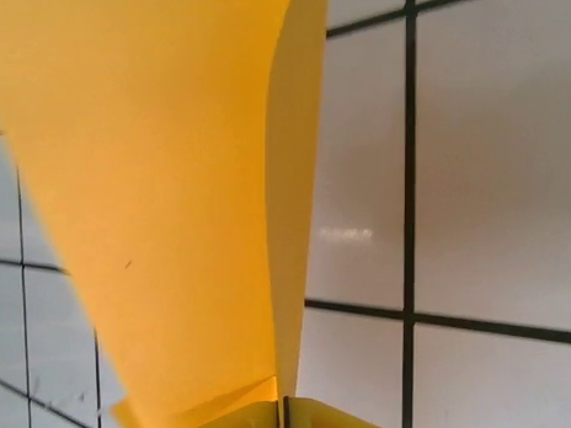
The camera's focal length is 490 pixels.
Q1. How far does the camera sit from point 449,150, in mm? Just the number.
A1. 154

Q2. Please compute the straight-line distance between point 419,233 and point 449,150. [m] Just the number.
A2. 0.028

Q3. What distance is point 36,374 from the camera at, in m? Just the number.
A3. 0.338

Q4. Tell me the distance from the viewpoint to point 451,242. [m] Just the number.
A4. 0.153

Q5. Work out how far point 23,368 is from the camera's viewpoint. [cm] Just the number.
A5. 35.1

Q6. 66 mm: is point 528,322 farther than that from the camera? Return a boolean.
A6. true

